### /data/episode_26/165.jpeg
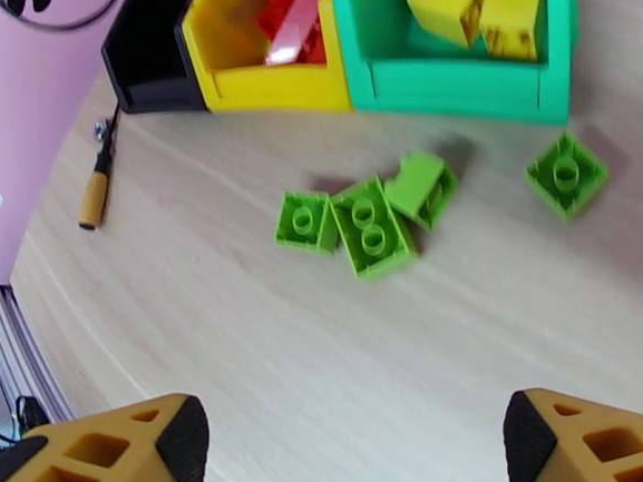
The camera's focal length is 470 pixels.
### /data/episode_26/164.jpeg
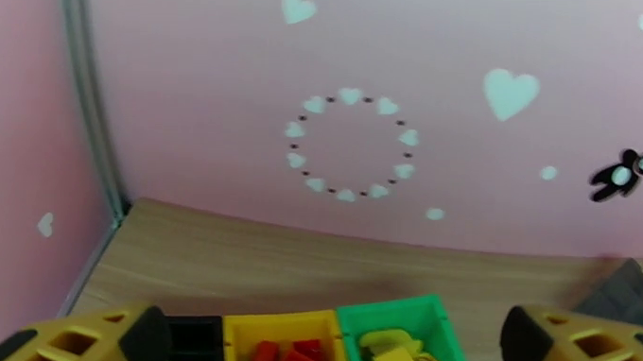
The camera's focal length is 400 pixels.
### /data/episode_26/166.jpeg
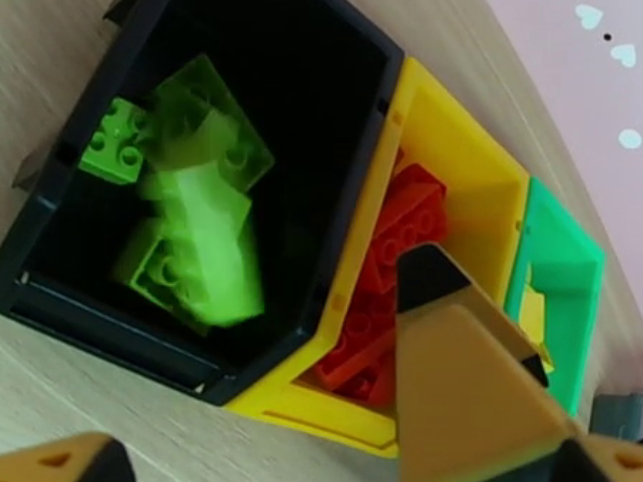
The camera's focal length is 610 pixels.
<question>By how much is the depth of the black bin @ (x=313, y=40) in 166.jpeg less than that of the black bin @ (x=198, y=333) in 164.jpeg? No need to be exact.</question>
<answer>4 inches.</answer>
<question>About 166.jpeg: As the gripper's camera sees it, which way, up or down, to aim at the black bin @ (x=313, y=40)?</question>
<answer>Up.</answer>
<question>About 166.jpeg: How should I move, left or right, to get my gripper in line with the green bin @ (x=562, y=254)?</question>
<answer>Right.</answer>
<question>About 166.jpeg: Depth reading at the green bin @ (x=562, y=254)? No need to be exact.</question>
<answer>16 inches.</answer>
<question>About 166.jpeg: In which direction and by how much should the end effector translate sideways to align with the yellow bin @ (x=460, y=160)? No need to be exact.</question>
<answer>Right 3 inches.</answer>
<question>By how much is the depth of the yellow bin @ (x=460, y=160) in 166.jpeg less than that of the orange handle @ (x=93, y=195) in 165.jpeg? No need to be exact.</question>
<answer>2 inches.</answer>
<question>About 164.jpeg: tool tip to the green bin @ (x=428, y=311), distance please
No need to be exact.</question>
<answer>15 inches.</answer>
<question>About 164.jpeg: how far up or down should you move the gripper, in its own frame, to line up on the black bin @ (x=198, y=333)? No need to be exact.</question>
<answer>Down 11 inches.</answer>
